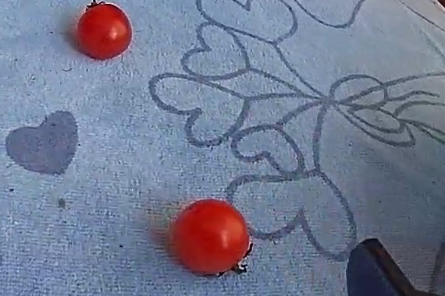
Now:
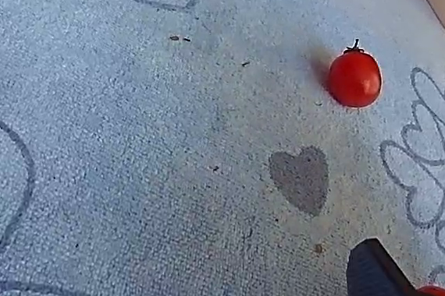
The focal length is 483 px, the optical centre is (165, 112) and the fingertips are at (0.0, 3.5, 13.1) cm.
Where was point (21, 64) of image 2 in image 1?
out of view
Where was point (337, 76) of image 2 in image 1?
[84, 36]
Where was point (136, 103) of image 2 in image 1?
out of view
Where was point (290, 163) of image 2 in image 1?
[31, 134]
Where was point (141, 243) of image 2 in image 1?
out of view
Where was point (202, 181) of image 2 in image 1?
out of view
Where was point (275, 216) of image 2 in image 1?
[11, 187]
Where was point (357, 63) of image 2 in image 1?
[97, 17]
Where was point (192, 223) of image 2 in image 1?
out of view
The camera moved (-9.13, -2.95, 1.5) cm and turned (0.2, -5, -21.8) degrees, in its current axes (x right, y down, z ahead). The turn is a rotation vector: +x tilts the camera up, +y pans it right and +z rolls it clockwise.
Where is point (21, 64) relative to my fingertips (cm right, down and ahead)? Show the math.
Match in image 1: out of view, so can't triangulate
Depth ≈ 16.0 cm
Right of the camera ≈ -5.0 cm
Down from the camera ≈ -1.7 cm
Offset = (right, down, depth) - fingertips = (-5.0, -1.7, 16.0) - (0.0, 3.5, 13.1) = (-5.0, -5.2, 2.9) cm
Would closing now pinch that exact spot? no
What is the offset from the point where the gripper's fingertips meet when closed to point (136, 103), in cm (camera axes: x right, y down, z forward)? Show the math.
Match in image 1: out of view, so can't triangulate
Depth ≈ 17.4 cm
Right of the camera = (x - centre x) · depth / focal length = (136 - 165) · 17.4 / 483 = -1.0 cm
Down from the camera = (y - centre y) · depth / focal length = (103 - 112) · 17.4 / 483 = -0.3 cm
Offset = (right, down, depth) - fingertips = (-1.0, -0.3, 17.4) - (0.0, 3.5, 13.1) = (-1.0, -3.8, 4.3) cm
Would closing now pinch that exact spot? no
